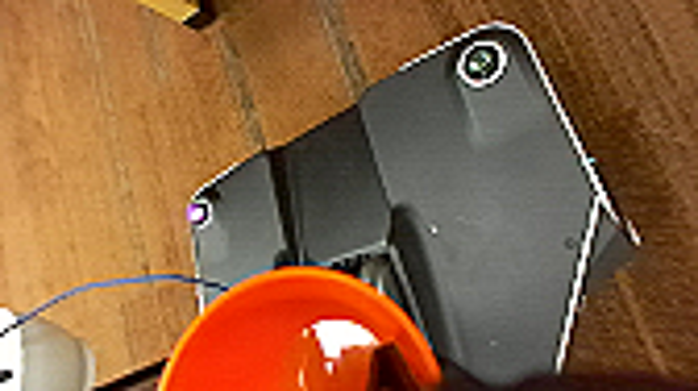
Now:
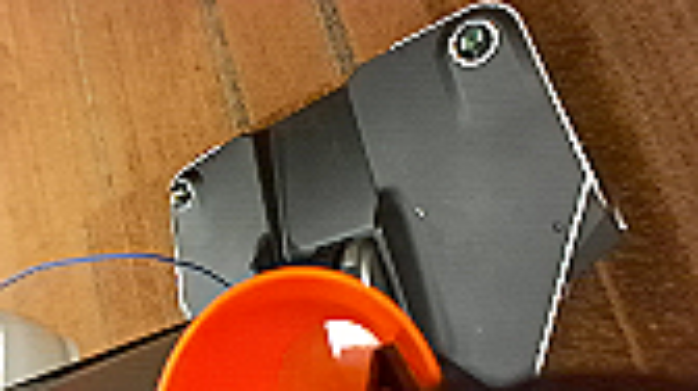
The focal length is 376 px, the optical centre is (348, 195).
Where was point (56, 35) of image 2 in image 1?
[91, 119]
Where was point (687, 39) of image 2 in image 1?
out of view
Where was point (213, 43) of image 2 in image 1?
[254, 150]
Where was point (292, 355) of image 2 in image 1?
moved
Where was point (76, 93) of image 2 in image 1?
[112, 180]
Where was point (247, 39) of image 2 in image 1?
hidden
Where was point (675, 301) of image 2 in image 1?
out of view
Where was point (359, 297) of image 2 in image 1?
on the gripper
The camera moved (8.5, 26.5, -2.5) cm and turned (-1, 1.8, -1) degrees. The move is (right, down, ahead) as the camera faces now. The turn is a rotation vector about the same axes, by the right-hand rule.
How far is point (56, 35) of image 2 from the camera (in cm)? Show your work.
In image 1: (91, 119)
Lens distortion: small
With the camera's turn undone = (91, 119) rotated by (1, -1.8, 1) degrees = (74, 106)
Shift in y = 106 - 35 = 71 px
Pixels from centre = 106 - 195 = -89 px
Depth = (focal length * move down - pixels from centre * move ahead) / shift = (376 * 26.5 - (-89) * (-2.5)) / 71 = (9964 - 222.5) / 71 = 9741.5 / 71 = 137.2 cm
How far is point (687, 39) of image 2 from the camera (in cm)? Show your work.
In image 1: out of view, so can't triangulate
Depth by eye ≈ 57.0 cm
